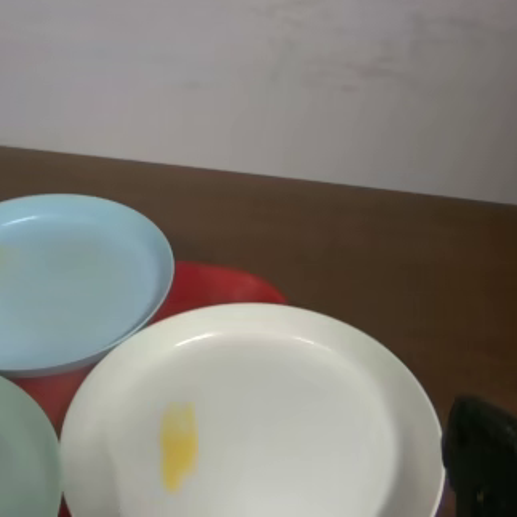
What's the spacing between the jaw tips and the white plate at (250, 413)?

Roughly 8.1 in.

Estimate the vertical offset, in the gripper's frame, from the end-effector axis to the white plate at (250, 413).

Down: 5.6 in.

